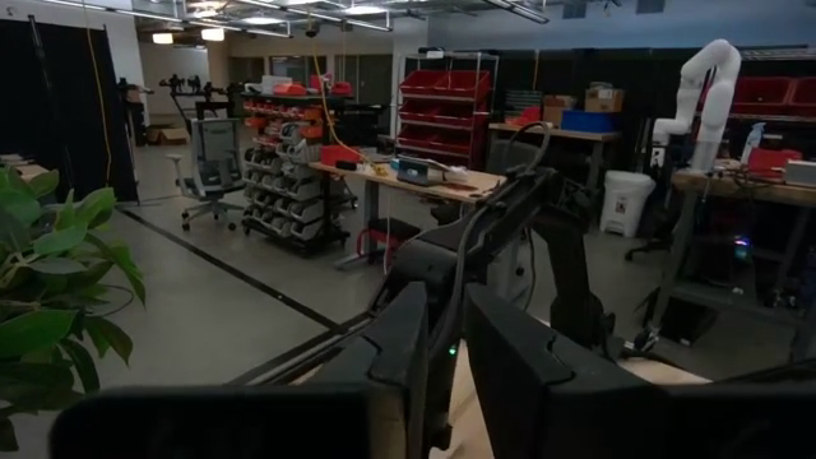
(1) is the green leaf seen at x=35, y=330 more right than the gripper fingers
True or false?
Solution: false
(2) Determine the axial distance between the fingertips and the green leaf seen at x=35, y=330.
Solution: 9.3 cm
